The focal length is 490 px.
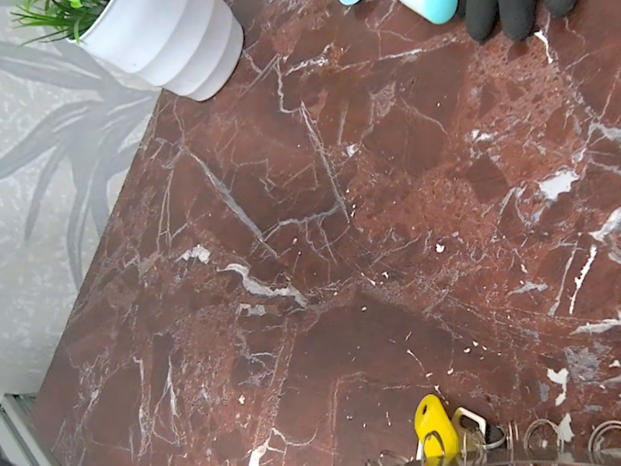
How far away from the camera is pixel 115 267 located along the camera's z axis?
0.611 m

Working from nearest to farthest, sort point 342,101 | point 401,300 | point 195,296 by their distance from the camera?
1. point 401,300
2. point 342,101
3. point 195,296

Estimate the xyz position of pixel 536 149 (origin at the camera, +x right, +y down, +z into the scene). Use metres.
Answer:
(0.130, -0.046, 0.268)

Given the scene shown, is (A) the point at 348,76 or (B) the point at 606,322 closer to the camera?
(B) the point at 606,322

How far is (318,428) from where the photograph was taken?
1.031ft

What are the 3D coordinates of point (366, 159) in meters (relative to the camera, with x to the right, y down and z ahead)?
(0.044, -0.050, 0.374)

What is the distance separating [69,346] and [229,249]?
278 millimetres

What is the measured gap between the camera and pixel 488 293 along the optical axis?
0.258 meters

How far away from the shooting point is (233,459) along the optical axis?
1.189 feet

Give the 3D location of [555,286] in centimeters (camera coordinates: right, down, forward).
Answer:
(12.6, 2.5, 23.1)

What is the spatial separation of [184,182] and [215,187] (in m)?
0.061

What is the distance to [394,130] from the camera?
362 millimetres

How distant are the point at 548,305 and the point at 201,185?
38.6cm

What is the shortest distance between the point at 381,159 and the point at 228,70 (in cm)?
26.2

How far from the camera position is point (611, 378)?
0.194 metres

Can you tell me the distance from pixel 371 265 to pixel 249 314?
123mm

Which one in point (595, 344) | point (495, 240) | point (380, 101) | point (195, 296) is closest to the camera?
point (595, 344)

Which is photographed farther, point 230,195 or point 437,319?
point 230,195

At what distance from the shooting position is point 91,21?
1.722 ft

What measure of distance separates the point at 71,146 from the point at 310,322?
0.489 m

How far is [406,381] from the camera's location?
0.908 ft

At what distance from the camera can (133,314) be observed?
1.787ft

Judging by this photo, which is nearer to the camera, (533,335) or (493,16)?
(533,335)
